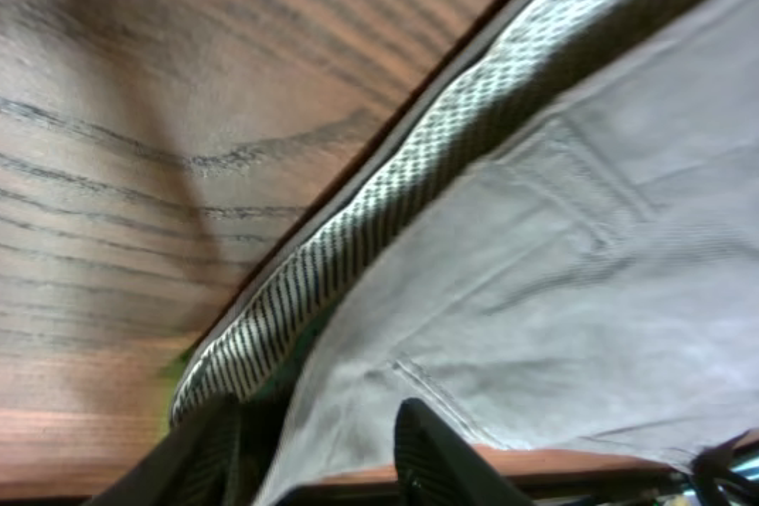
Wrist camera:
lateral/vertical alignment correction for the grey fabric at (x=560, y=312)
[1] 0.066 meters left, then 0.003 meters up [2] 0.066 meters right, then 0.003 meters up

[2]

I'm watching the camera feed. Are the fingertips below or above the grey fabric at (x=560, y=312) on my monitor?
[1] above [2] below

[2]

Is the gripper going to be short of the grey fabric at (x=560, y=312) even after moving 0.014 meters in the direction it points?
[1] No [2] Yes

[2]

